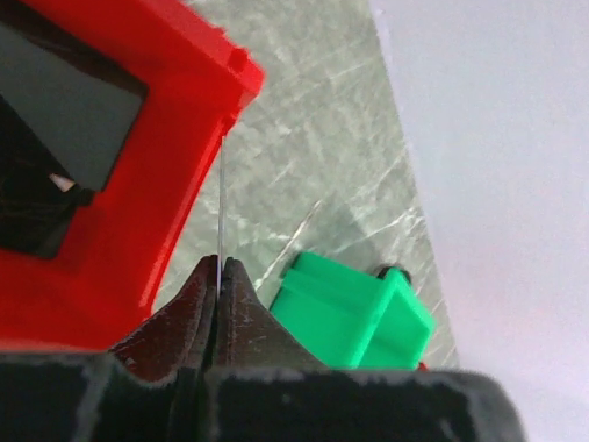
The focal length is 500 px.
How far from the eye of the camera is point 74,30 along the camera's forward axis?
0.605ft

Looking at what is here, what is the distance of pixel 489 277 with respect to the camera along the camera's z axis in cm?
57.7

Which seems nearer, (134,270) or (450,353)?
(134,270)

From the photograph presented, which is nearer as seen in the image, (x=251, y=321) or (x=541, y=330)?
(x=251, y=321)

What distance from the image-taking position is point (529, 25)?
316mm

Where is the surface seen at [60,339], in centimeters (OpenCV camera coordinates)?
(-7.7, 3.9, 15.8)

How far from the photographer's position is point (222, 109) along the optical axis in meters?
0.216

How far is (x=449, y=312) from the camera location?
0.707 meters

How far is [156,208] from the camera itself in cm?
22.1

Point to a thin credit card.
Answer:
[221,218]

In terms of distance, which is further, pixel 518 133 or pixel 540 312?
pixel 540 312

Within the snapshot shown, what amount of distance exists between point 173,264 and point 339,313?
119 millimetres

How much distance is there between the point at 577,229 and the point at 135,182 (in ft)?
1.223

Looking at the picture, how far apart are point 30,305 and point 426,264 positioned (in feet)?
1.625

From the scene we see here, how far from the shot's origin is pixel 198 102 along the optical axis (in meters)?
0.218

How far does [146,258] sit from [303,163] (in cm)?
16.6

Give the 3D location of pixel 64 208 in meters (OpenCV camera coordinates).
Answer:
(-0.101, -0.005, 0.211)

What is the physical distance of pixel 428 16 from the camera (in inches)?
13.77
